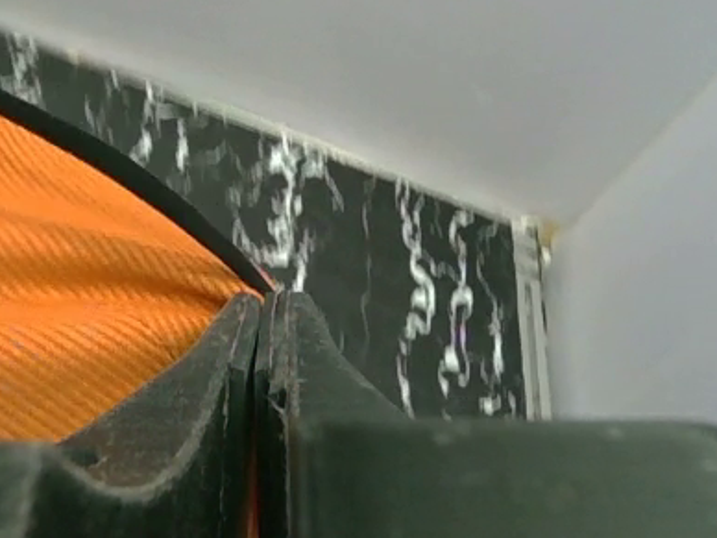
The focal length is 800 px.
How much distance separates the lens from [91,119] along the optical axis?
2.238 feet

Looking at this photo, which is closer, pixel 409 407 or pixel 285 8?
pixel 409 407

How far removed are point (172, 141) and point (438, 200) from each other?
27.4 centimetres

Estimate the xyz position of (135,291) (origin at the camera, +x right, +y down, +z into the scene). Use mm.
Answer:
(-42, 4, 149)

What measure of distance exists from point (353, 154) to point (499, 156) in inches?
5.72

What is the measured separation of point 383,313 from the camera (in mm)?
696

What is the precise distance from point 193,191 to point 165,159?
0.130ft

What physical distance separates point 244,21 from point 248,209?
17.2 centimetres

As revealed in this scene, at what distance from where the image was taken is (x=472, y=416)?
67.2 centimetres

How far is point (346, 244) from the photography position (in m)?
0.724

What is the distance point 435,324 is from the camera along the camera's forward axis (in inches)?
28.09

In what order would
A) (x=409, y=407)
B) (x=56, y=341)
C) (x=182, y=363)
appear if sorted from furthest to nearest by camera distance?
(x=409, y=407) → (x=56, y=341) → (x=182, y=363)

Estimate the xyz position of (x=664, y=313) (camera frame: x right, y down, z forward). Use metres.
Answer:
(0.243, 0.034, 0.661)

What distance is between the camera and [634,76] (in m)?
0.725

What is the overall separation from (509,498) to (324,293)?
0.647 meters

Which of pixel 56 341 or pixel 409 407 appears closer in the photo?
pixel 56 341

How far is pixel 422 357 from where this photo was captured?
687 mm

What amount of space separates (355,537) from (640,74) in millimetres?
757

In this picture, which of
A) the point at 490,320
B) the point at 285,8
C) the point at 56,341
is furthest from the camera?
the point at 490,320

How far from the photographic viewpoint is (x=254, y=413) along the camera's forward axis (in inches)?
3.42

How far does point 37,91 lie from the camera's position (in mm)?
674

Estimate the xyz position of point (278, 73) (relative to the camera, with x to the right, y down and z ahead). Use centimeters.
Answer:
(-7.7, -18.6, 74.6)

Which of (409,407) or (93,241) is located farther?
(409,407)
